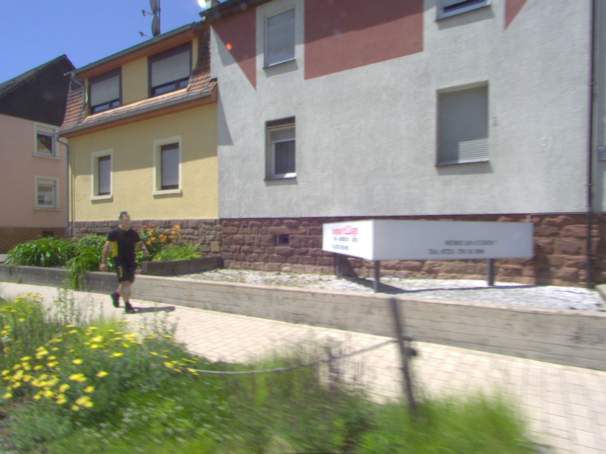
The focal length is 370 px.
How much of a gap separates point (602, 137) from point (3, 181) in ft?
81.2

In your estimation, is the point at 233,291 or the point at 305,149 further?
the point at 305,149

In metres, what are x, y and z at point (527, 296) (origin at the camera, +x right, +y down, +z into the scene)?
(3.41, 1.01, 5.52)

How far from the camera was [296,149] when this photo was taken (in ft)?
30.0

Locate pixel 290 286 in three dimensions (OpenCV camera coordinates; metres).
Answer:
(-0.24, 1.11, 7.16)

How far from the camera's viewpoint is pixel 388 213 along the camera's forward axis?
7883 millimetres

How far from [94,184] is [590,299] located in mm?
15025

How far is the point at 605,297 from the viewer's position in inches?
204

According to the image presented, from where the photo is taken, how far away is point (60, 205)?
72.6 ft

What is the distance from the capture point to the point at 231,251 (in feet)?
33.8

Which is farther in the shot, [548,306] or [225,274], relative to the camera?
[225,274]

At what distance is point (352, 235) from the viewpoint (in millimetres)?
6685

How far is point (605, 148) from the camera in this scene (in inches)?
231

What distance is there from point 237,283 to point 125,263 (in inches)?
82.9

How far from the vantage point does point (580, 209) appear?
6087 mm

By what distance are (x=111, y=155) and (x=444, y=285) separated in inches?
479

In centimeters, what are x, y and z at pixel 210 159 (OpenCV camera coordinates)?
(-269, -187, 1087)

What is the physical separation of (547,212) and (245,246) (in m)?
6.92

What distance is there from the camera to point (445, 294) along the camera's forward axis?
5560 millimetres

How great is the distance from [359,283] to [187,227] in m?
6.25

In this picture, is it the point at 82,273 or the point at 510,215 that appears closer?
the point at 510,215

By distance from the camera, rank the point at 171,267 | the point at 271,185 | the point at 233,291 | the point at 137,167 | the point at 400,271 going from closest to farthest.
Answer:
1. the point at 233,291
2. the point at 400,271
3. the point at 171,267
4. the point at 271,185
5. the point at 137,167

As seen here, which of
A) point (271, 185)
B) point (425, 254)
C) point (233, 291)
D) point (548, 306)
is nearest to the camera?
point (548, 306)
